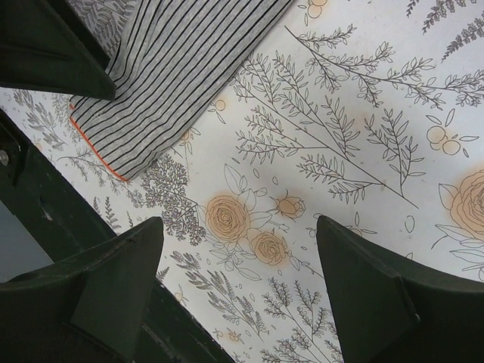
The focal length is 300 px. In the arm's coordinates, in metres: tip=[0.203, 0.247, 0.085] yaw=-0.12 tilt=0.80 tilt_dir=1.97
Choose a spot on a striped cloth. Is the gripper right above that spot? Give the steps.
Striped cloth: pixel (182, 48)
Spot straight below the gripper: (287, 193)
Error right in the picture ≈ -0.085 m
Error up in the picture ≈ 0.106 m
Picture right, in the arm's axes = (cos(yaw), sin(yaw)) = (cos(-0.12), sin(-0.12)) = (0.993, -0.120)
Picture up, in the arm's axes = (-sin(yaw), cos(yaw)) = (0.120, 0.993)
Move = error right × picture right + error up × picture up = -0.085 × (0.993, -0.120) + 0.106 × (0.120, 0.993) = (-0.072, 0.115) m
New position = tip + move = (0.203, 0.247) + (-0.072, 0.115) = (0.131, 0.362) m
Distance to move = √((-0.072)² + 0.115²) = 0.136 m
Lined up (within 0.02 m)? 0.136 ≥ 0.02, so no
